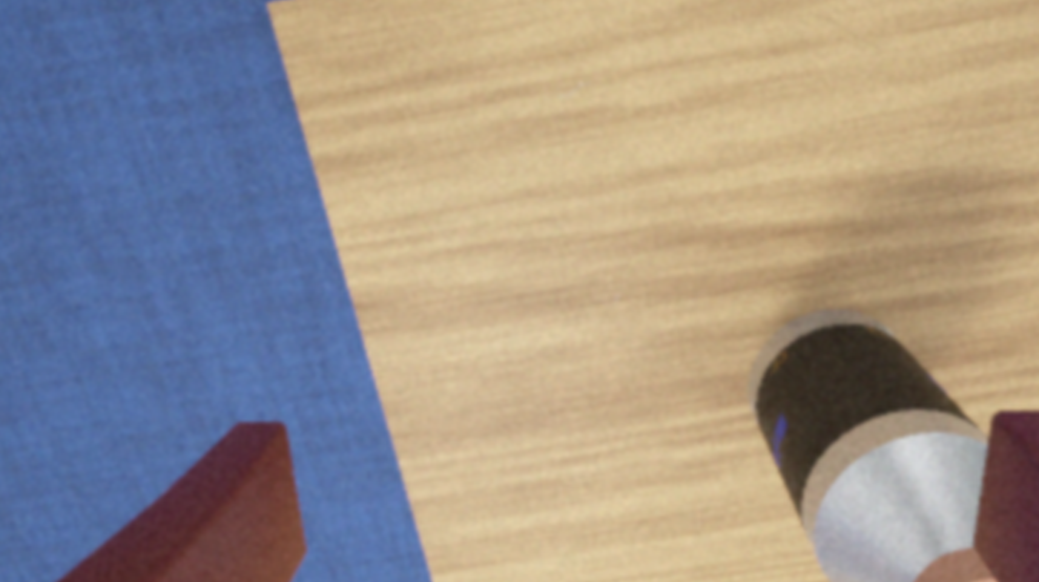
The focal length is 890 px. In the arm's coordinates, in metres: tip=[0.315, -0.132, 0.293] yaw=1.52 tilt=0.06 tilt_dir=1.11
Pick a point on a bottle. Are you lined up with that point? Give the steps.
Bottle: at (885, 480)
Going straight down, the gripper lands at: (583, 154)
Gap right in the picture ≈ 0.081 m
Gap up in the picture ≈ -0.075 m
Picture right, in the arm's axes = (cos(yaw), sin(yaw)) = (cos(1.52), sin(1.52)) = (0.051, 0.999)
Picture up, in the arm's axes = (-sin(yaw), cos(yaw)) = (-0.999, 0.051)
Move = gap right · picture right + gap up · picture up = 0.081 · (0.051, 0.999) + (-0.075) · (-0.999, 0.051) = (0.079, 0.077) m
Target = tip + move = (0.315, -0.132) + (0.079, 0.077) = (0.394, -0.055) m
Length of the move = √(0.079² + 0.077²) = 0.110 m
Lined up (within 0.02 m)? 0.110 ≥ 0.02, so no
